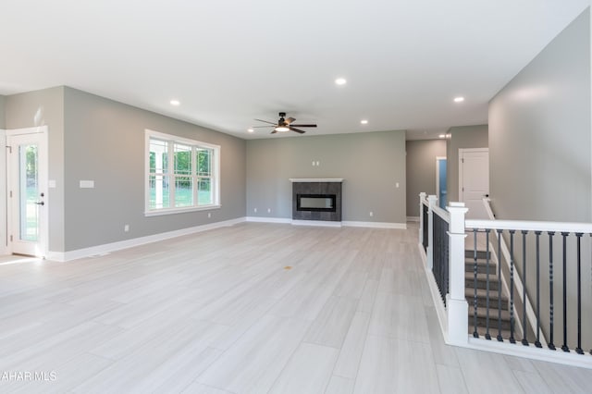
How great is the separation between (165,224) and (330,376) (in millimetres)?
5641

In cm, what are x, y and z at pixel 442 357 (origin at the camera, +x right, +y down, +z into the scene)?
(103, 113, 198)

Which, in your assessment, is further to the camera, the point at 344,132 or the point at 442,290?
the point at 344,132

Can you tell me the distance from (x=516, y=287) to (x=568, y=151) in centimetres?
207

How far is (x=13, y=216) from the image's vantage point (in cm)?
495

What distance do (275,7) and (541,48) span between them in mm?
3086

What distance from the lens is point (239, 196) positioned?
30.3 ft

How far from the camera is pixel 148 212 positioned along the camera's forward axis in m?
5.96

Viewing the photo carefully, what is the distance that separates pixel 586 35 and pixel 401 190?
564 centimetres

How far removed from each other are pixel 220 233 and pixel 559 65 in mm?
6624

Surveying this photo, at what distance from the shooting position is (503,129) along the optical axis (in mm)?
4508

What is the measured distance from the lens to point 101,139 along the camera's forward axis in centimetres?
504

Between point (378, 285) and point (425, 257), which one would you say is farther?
point (425, 257)

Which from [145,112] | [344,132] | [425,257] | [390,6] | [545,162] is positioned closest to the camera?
[390,6]

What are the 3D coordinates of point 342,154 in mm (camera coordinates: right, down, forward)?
(1422, -1281, 8562)

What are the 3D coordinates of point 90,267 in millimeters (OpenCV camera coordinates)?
(-3009, 1034, 4113)

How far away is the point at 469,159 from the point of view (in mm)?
7188

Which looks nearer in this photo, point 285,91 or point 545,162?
point 545,162

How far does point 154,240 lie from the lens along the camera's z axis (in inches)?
239

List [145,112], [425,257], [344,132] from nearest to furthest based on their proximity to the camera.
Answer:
[425,257] < [145,112] < [344,132]

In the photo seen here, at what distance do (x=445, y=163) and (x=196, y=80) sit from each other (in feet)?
26.5

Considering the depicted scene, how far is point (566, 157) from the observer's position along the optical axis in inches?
111

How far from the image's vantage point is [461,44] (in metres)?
3.17
